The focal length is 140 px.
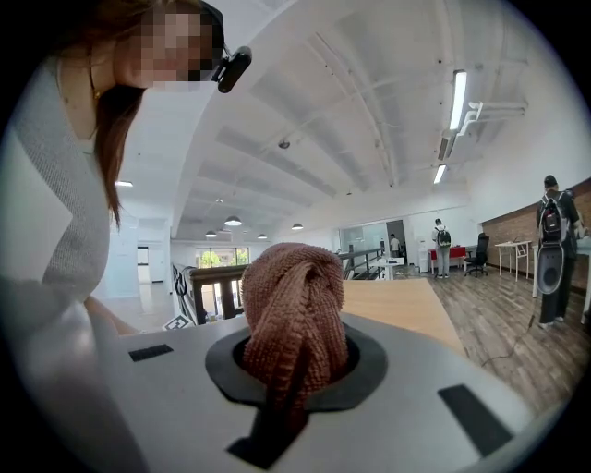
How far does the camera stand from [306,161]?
13.241 ft

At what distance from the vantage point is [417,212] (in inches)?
187.85

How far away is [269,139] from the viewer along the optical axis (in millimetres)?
2980

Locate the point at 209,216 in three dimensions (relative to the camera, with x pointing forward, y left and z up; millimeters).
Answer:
(6992, 5056, 1273)

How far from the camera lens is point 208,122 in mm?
911

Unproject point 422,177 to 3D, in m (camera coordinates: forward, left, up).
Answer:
(4.370, -5.077, 2.539)

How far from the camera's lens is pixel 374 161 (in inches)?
151.33

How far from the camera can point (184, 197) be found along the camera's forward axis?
7.319ft

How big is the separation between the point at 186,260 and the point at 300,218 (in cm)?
698.9

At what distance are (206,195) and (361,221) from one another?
705.9 cm

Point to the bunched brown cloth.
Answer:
[296, 314]

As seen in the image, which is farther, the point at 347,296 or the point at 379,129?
the point at 379,129

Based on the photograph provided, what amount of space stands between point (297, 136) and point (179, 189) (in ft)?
9.13

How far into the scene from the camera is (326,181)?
5421mm

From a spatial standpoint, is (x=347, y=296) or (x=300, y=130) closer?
(x=347, y=296)

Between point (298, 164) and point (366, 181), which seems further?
point (366, 181)

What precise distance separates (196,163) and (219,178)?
329.7 centimetres

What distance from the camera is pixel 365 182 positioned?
17.704 feet
